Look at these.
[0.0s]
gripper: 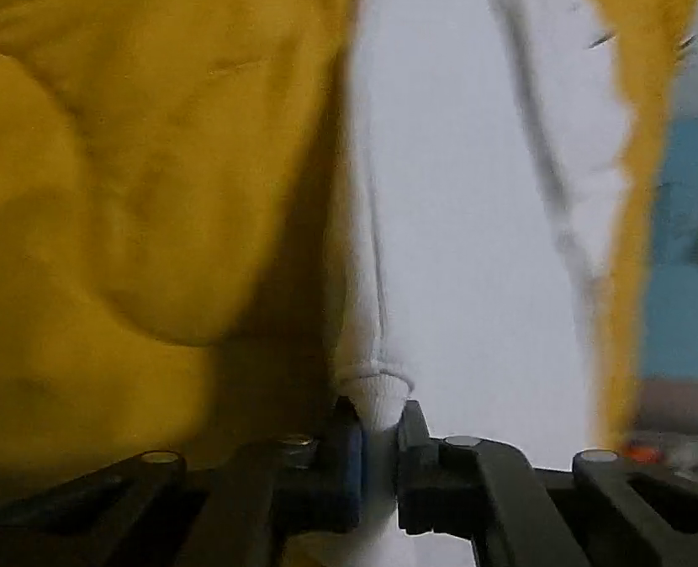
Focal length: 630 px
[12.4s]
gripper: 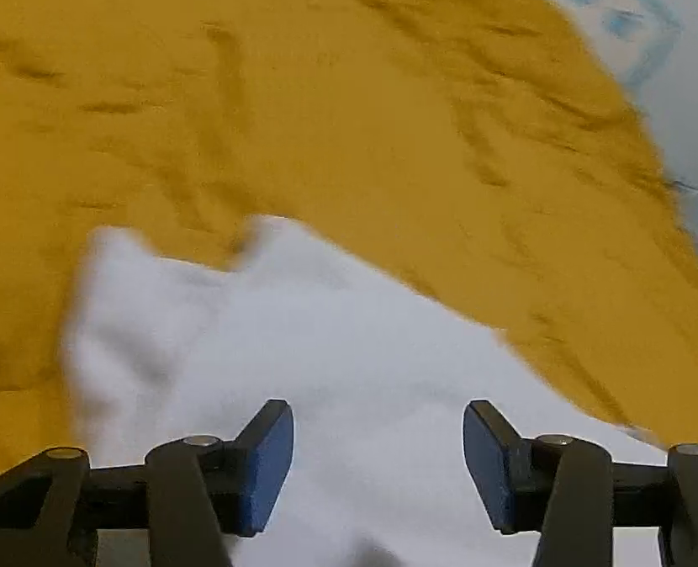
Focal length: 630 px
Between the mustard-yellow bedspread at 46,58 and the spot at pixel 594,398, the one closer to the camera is the mustard-yellow bedspread at 46,58.
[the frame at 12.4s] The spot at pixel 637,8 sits one hundred sixty-five centimetres from the camera.
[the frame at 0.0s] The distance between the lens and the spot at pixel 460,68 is twenty-nine centimetres.
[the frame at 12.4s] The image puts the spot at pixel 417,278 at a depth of thirty-eight centimetres.
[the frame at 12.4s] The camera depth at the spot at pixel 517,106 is ninety-seven centimetres.
